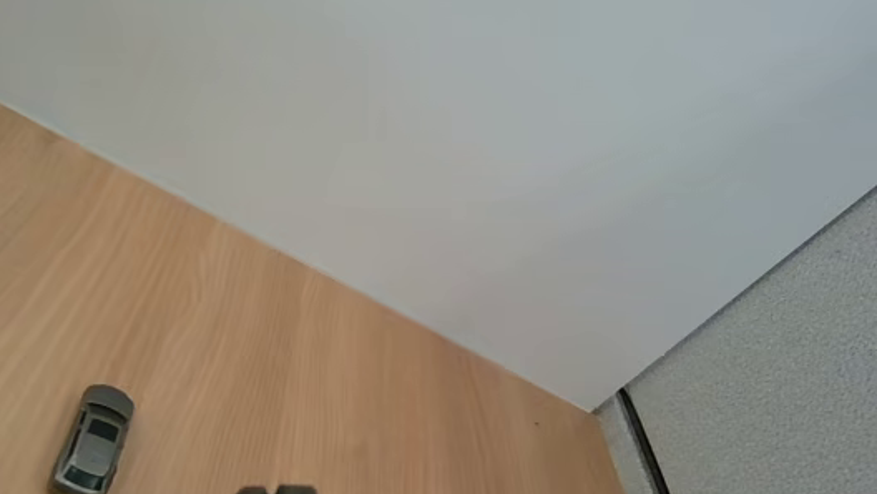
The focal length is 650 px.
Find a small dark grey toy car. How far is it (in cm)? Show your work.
Location: (85, 469)
Endpoints: (68, 436), (119, 457)
Size in pixels = √((119 − 68)² + (457 − 436)²) = 55 px
Actual size ≈ 2.5 cm
Distance = focal length × actual size ÷ size in pixels = 650 × 2.5 ÷ 55 = 29.5 cm
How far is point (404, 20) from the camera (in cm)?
41.0
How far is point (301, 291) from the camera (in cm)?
50.6
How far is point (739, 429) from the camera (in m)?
0.497
